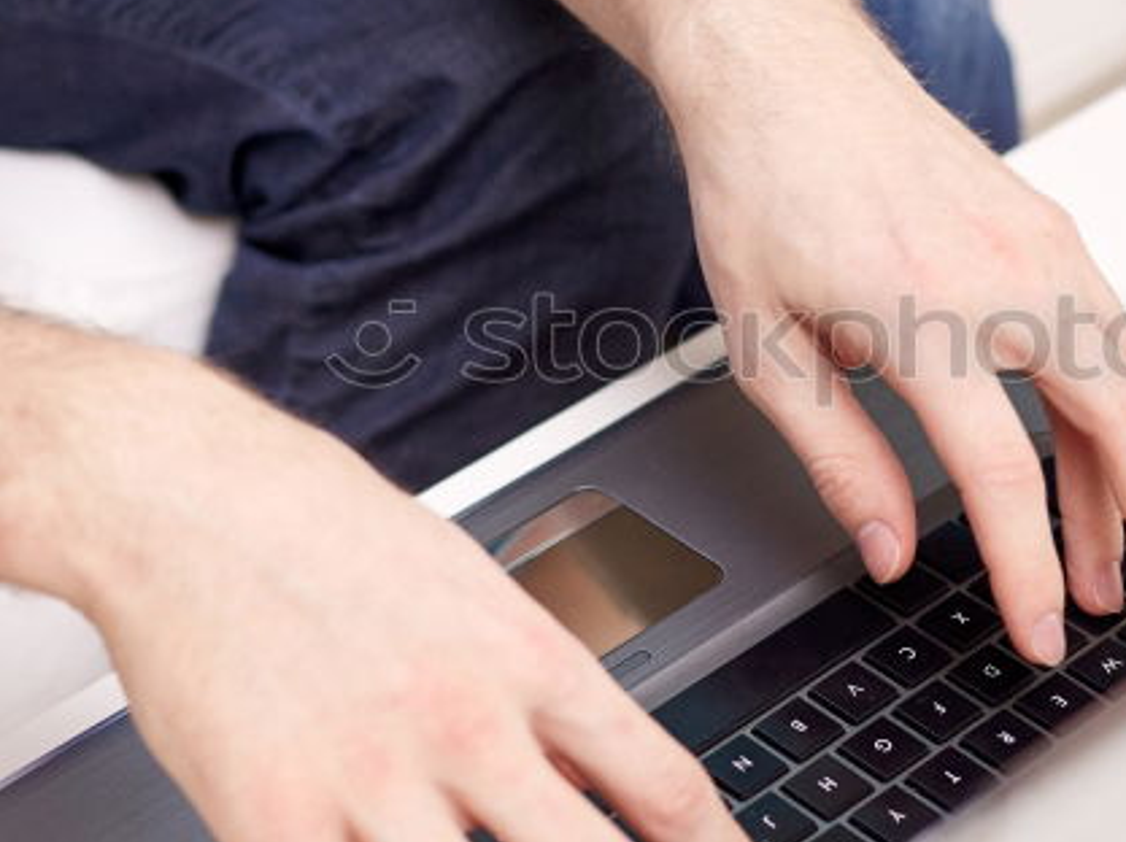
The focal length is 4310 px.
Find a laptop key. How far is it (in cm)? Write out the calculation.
Pixel: (770, 670)
Endpoints: (668, 730), (876, 605)
Span in the image = sqrt((876 - 668)^2 + (730 - 605)^2) = 243 px
Actual span ≈ 7.0 cm
Depth = focal length * actual span / span in the image = 4310 * 7.0 / 243 = 124.2 cm
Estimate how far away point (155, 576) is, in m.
1.164
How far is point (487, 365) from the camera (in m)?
1.604
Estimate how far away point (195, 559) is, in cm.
116.3
